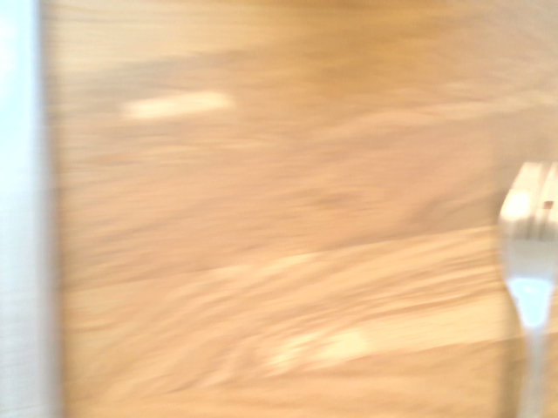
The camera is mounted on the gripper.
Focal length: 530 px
depth of the point at (x=247, y=332) -> 232 millimeters
Can you tell how far the point at (x=265, y=115) is from the camera? -> 238 millimeters
Checking: how far is the point at (x=119, y=299) from my camera right now? -> 233 millimeters
Work out how far the point at (x=367, y=253) is from the camera's viewpoint. -> 234 millimeters
